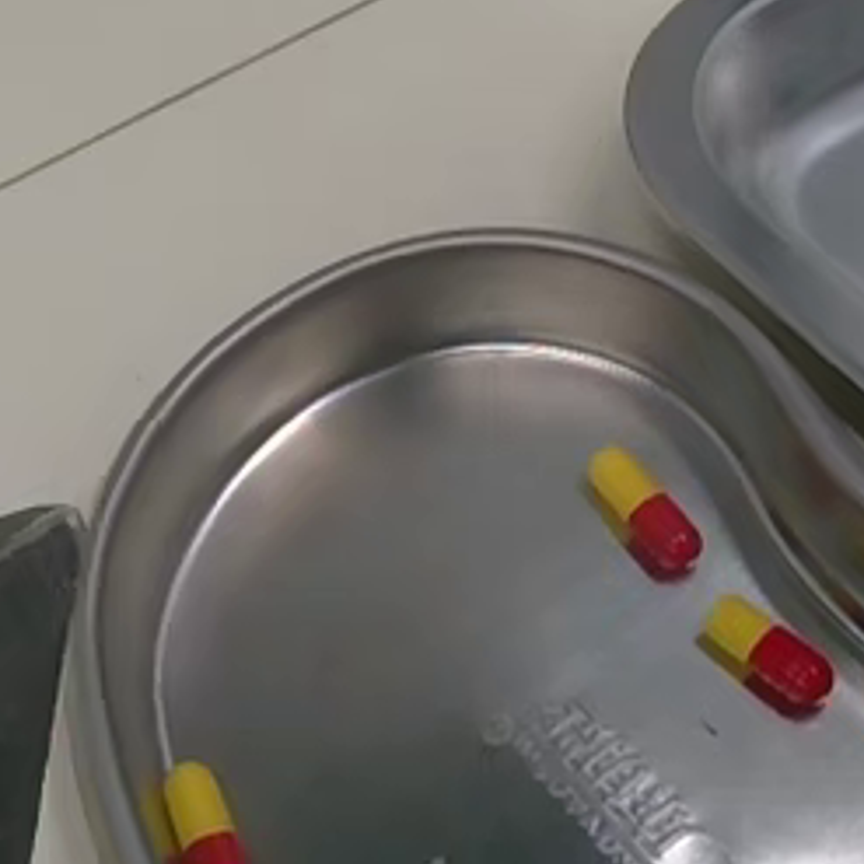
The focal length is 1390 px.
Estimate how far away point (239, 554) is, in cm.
20.7
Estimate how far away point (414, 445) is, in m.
0.219
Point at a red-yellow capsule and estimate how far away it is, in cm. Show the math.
Pixel: (771, 655)
Edge pixels: (711, 616), (823, 700)
Size in the image = sqrt((823 - 711)^2 + (700 - 616)^2) = 140 px
True size: about 1.9 cm
Depth = focal length * true size / size in the image = 1390 * 1.9 / 140 = 18.9 cm
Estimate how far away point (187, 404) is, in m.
0.205
